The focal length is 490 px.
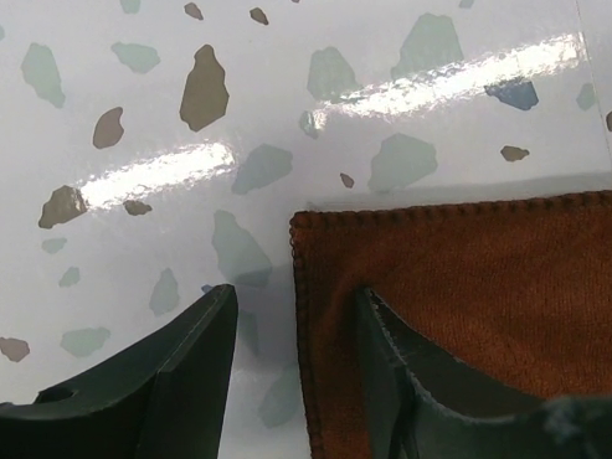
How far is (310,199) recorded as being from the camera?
0.149m

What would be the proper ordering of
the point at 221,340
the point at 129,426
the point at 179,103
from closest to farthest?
the point at 129,426 < the point at 221,340 < the point at 179,103

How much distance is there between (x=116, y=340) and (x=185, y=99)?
8.2 centimetres

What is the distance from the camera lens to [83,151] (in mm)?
152

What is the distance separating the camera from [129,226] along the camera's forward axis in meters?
0.155

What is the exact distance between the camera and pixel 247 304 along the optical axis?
0.512ft

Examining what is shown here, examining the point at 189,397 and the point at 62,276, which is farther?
the point at 62,276

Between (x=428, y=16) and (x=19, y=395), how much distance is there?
0.181m

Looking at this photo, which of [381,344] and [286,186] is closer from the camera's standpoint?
[381,344]

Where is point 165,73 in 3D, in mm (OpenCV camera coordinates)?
(-42, -47, 146)

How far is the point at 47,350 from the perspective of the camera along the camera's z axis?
164mm

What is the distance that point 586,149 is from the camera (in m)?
0.140

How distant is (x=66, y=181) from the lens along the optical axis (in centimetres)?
15.4

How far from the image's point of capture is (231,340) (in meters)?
0.138

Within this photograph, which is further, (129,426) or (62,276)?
(62,276)

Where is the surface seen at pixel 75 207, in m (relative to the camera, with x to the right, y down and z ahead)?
(-0.073, -0.007, 0.155)

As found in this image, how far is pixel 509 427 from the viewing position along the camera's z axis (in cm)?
4.1

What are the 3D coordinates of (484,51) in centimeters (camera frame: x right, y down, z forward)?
(5.2, -5.2, 13.8)

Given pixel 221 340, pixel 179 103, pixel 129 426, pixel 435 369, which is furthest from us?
pixel 179 103

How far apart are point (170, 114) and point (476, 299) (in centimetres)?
10.9

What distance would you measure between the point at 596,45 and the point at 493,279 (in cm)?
7.5

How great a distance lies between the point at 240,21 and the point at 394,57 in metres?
0.047
